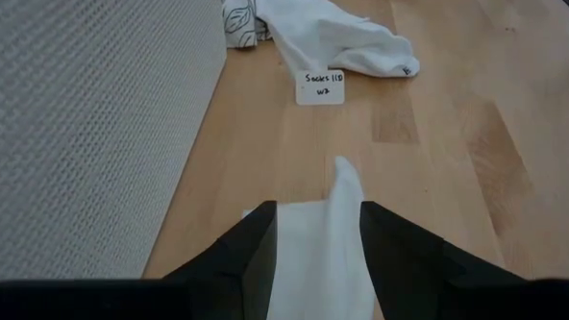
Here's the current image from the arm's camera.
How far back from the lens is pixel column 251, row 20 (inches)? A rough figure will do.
15

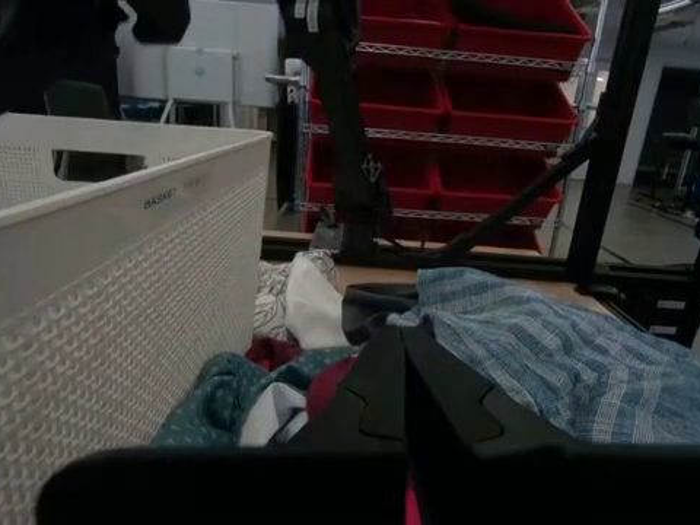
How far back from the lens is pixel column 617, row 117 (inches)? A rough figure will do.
28

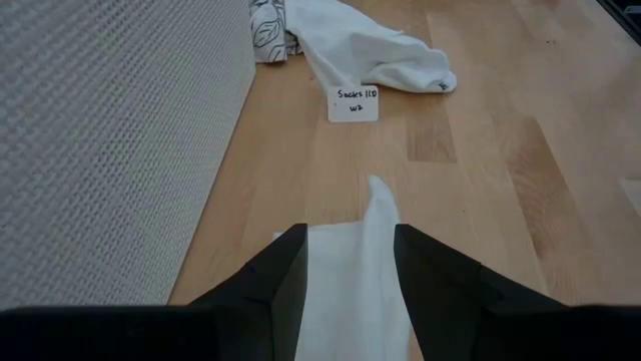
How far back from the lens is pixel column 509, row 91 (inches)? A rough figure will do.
13

